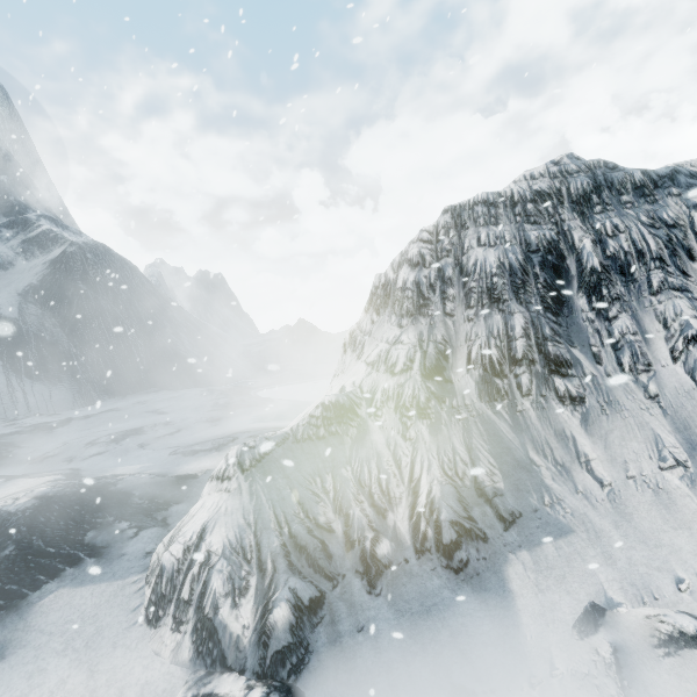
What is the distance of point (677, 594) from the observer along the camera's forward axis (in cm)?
297

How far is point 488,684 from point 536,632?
570 mm

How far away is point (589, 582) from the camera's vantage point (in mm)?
3174

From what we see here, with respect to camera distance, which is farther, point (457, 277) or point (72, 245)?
point (72, 245)

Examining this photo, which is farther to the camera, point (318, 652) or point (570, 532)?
point (570, 532)

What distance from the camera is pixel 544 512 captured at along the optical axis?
3.83 m

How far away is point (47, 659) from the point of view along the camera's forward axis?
3.13 meters

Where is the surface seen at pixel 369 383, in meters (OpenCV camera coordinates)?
(0.33, 0.55, 5.78)

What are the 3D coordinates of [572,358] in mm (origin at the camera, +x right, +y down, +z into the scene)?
(3082, 139, 5170)

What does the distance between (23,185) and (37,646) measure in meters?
44.4

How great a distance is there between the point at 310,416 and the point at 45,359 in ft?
65.6

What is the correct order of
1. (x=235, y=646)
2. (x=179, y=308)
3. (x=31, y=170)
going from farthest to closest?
(x=31, y=170) → (x=179, y=308) → (x=235, y=646)

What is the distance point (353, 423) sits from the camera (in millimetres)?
5168

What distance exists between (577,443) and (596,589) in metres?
1.75

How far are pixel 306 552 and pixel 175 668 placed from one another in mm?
1265

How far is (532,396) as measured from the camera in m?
4.98

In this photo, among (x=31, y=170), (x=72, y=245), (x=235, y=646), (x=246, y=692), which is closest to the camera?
(x=246, y=692)

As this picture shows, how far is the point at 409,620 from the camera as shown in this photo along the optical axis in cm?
306

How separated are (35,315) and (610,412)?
25782 millimetres

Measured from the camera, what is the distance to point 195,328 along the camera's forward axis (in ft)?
89.4

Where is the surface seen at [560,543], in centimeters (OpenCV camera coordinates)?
(200, 184, 354)

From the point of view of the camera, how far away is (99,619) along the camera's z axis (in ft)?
11.5

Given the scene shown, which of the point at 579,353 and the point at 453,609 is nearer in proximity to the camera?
the point at 453,609
